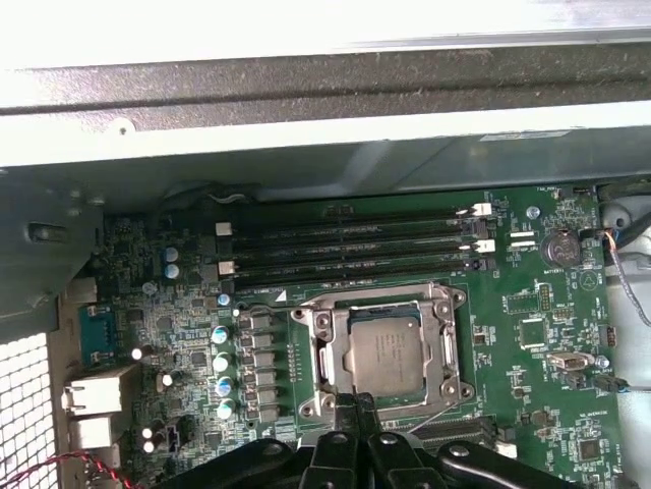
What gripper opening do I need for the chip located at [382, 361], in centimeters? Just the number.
4.5
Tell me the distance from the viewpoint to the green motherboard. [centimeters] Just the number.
23.6
